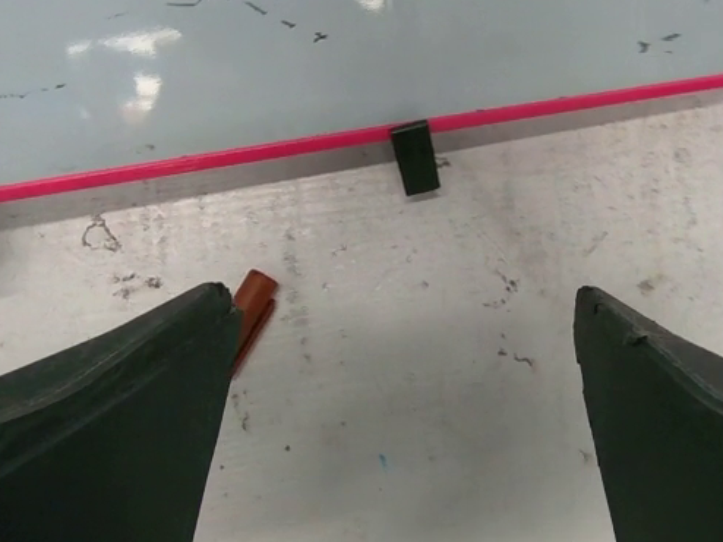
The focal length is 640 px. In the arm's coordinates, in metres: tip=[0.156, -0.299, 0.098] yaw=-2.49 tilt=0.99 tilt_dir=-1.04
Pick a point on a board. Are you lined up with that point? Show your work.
Board: pixel (87, 27)
Where the gripper would land if lowered vertically: (370, 293)
Offset right in the image ≈ -0.080 m
Offset up in the image ≈ 0.070 m
Image right, in the arm's axes = (cos(yaw), sin(yaw)) = (cos(-2.49), sin(-2.49)) = (-0.795, -0.606)
Image up, in the arm's axes = (-sin(yaw), cos(yaw)) = (0.606, -0.795)
Move = offset right × image right + offset up × image up = -0.080 × (-0.795, -0.606) + 0.070 × (0.606, -0.795) = (0.106, -0.007) m
Goal = tip + move = (0.156, -0.299) + (0.106, -0.007) = (0.262, -0.306) m
Distance to move = √(0.106² + (-0.007)²) = 0.106 m
Lined up (within 0.02 m)? 0.106 ≥ 0.02, so no
